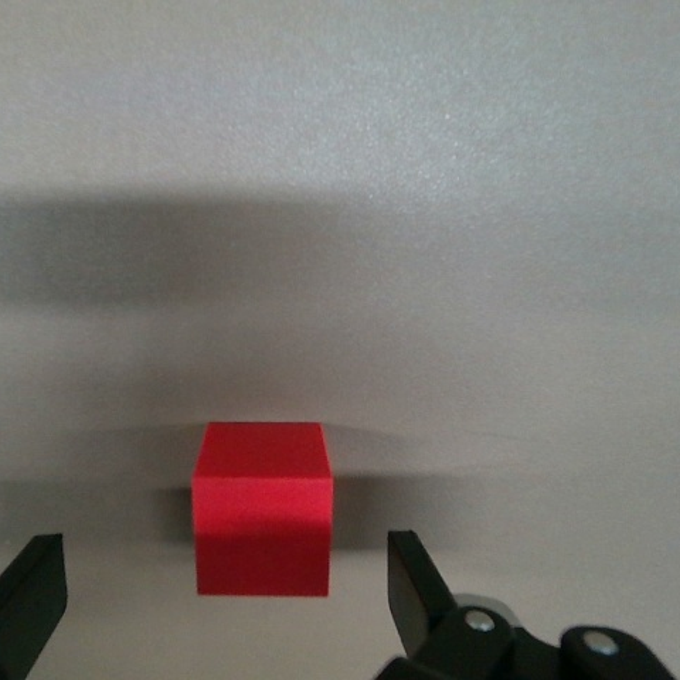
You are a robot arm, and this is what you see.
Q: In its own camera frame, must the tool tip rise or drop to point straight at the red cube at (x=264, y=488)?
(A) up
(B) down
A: (A) up
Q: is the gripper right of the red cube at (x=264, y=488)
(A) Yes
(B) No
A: (B) No
